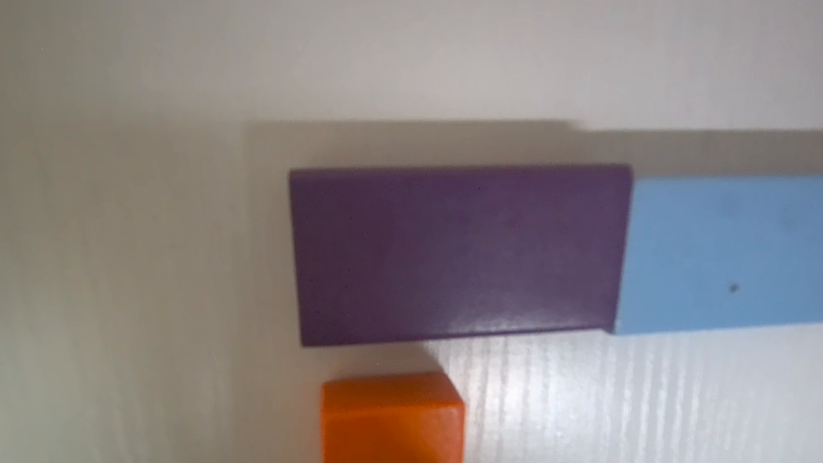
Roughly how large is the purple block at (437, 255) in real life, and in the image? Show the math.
Actual span ≈ 5.8 cm
Edge pixels: (295, 257), (623, 253)
Apparent span = √((623 - 295)² + (257 - 253)²) = 328 px
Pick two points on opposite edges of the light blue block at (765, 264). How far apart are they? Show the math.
Actual span ≈ 2.8 cm
Edge pixels: (764, 177), (767, 324)
Apparent span = √((767 - 764)² + (324 - 177)²) = 147 px
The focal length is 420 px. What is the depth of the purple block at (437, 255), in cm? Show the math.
Depth = focal length · actual span / apparent span = 420 · 5.8 / 328 = 7.4 cm
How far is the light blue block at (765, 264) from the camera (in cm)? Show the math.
Depth = focal length · actual span / apparent span = 420 · 2.8 / 147 = 8.0 cm
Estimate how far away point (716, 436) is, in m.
0.10
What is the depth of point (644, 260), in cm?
7.7
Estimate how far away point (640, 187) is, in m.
0.07
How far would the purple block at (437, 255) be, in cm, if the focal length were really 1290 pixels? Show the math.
Depth = focal length · actual span / apparent span = 1290 · 5.8 / 328 = 22.8 cm
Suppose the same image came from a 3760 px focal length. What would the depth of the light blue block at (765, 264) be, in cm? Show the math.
Depth = focal length · actual span / apparent span = 3760 · 2.8 / 147 = 71.6 cm
